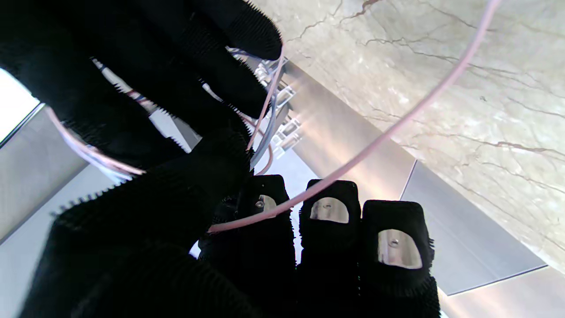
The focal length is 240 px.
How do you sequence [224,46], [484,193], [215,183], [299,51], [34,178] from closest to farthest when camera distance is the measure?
[215,183] → [224,46] → [484,193] → [299,51] → [34,178]

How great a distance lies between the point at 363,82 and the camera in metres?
0.345

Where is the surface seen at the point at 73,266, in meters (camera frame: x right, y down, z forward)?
(-0.039, 0.019, 0.046)

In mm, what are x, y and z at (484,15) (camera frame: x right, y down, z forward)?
(133, -96, 150)

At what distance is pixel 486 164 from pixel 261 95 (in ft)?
0.887

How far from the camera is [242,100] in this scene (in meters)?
0.119

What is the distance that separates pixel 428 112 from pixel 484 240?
0.751ft

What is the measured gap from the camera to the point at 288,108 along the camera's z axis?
1.755 ft

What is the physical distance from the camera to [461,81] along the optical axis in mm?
208

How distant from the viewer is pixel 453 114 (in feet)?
0.798

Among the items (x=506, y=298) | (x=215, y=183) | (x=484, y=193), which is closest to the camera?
(x=215, y=183)

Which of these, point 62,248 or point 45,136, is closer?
point 62,248

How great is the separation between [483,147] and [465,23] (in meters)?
0.133

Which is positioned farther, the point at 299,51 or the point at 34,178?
the point at 34,178

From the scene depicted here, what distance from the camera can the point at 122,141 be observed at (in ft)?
0.286

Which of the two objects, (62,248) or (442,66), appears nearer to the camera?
(62,248)

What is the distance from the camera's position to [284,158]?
1.627 feet

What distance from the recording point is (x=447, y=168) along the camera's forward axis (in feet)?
1.071

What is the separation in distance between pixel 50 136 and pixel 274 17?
2.555ft

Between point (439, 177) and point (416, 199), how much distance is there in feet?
0.162

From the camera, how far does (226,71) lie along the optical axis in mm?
112

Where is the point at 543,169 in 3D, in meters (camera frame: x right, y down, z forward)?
(0.229, 0.002, 0.202)

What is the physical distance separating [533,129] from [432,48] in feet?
0.328
